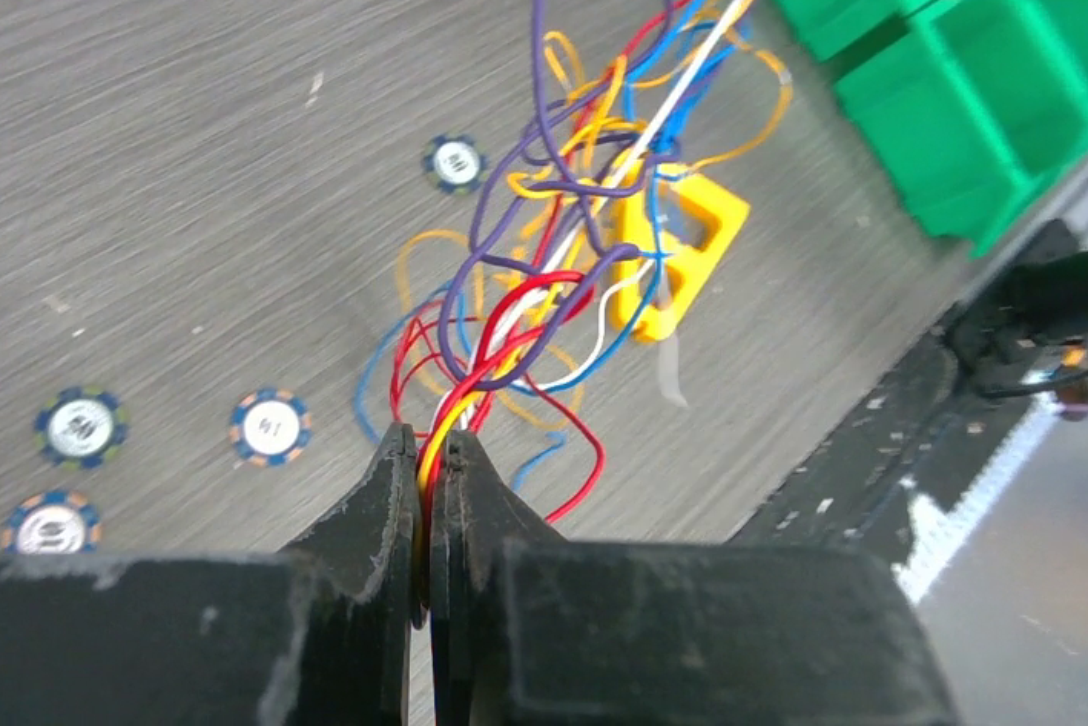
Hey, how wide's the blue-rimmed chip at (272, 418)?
To grasp the blue-rimmed chip at (272, 418), the gripper must open about 4.0 cm.
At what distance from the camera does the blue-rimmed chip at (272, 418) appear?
The estimated depth of the blue-rimmed chip at (272, 418) from the camera is 34.6 cm.
